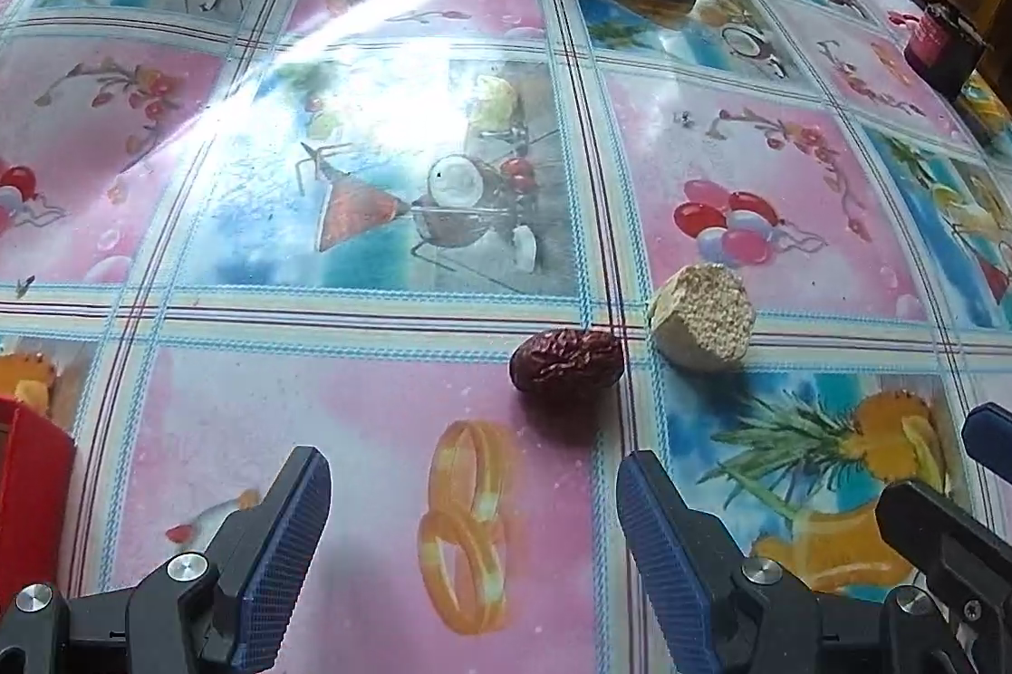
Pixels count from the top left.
Taking its longest dimension, the dark red date located at (561, 362) measures about three centimetres.
The image puts the dark red date located at (561, 362) at a depth of fourteen centimetres.
The width of the dark red date located at (561, 362) is two centimetres.
